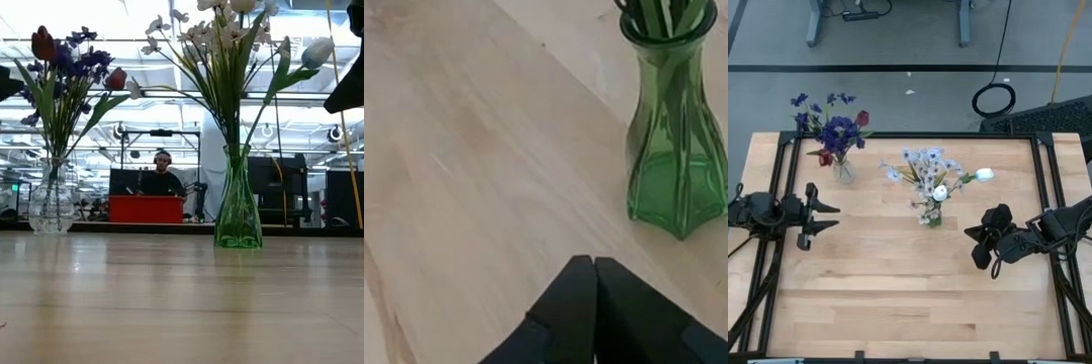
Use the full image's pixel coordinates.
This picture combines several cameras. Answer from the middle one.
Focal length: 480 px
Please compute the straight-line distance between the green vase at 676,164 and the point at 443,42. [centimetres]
26.9
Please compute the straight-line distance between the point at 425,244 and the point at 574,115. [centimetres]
13.4
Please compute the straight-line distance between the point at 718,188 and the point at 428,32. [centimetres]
30.6
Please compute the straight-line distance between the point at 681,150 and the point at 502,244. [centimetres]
12.3
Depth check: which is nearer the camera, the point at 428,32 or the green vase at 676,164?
green vase at 676,164
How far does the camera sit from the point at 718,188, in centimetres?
25.3
